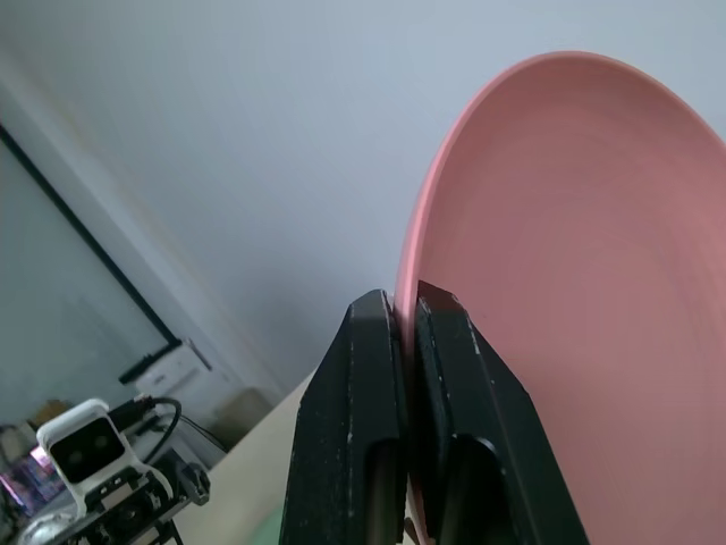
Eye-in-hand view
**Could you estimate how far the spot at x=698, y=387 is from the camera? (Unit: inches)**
6.3 inches

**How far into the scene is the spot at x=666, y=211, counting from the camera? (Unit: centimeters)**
17.2 centimeters

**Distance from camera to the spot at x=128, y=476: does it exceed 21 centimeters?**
Yes

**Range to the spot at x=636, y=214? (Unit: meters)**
0.167 meters

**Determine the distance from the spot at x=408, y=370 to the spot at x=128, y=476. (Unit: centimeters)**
32.0 centimeters

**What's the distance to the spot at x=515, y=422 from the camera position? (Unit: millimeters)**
62 millimeters

